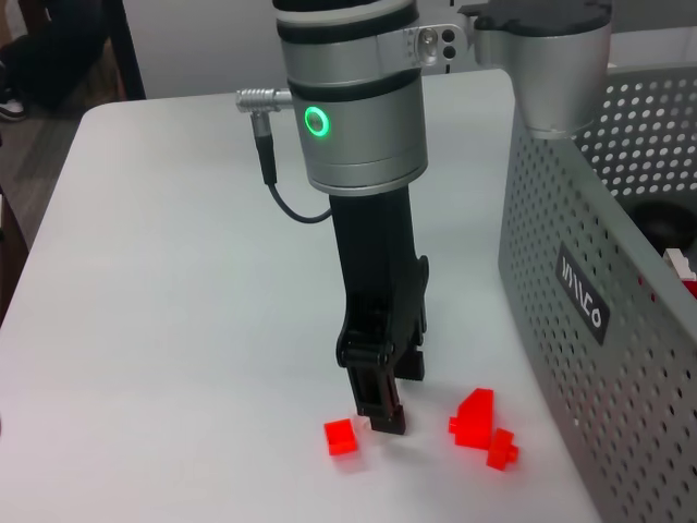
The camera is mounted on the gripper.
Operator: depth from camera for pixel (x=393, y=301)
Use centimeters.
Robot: around 32.1cm
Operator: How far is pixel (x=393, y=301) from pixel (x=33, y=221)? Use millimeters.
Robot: around 1762mm
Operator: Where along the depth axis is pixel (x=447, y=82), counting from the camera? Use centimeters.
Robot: around 73.1cm
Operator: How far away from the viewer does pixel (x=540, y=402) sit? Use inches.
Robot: around 15.5in
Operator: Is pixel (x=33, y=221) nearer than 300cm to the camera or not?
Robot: yes
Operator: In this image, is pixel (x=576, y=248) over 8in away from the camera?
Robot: yes
